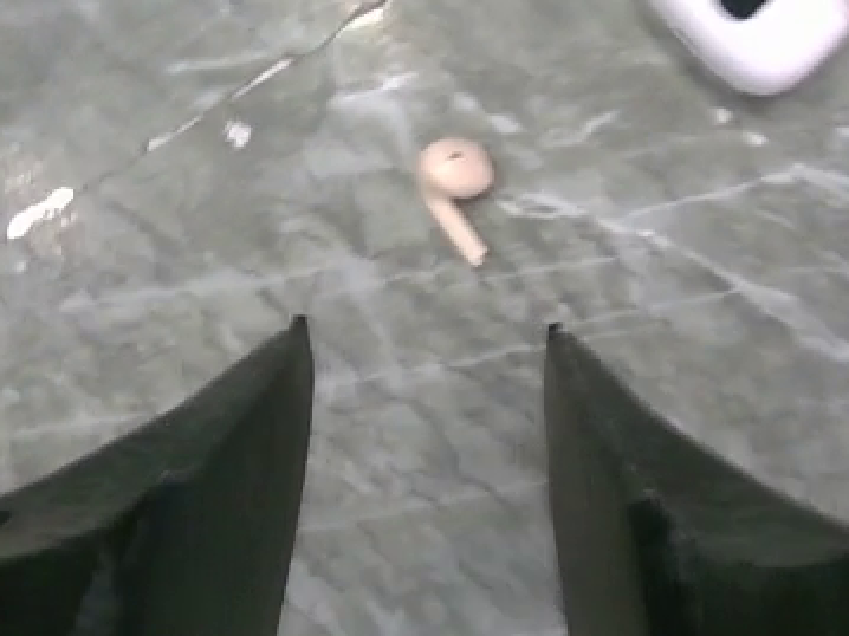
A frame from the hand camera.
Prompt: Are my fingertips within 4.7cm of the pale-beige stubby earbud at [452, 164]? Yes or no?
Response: no

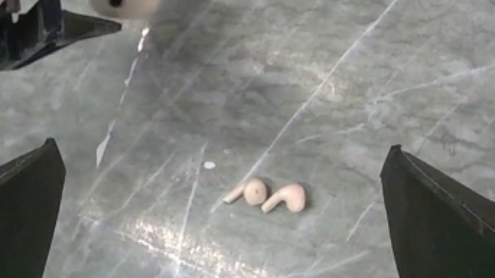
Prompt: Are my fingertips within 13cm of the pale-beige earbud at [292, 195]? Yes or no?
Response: no

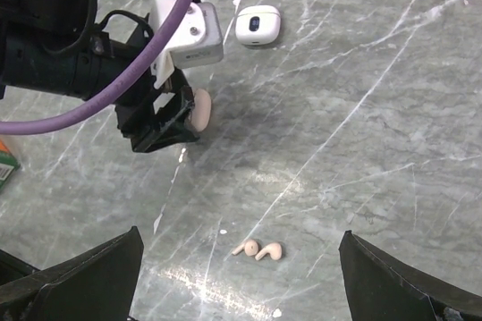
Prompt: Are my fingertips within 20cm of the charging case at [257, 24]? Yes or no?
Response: no

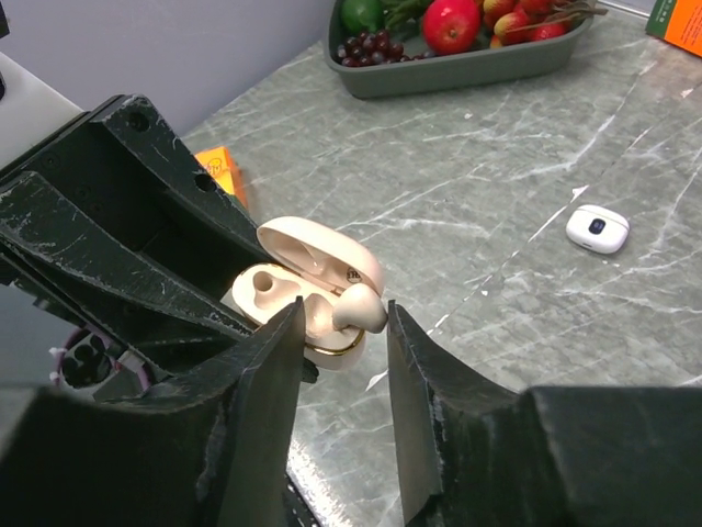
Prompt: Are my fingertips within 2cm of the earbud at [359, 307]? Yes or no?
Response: yes

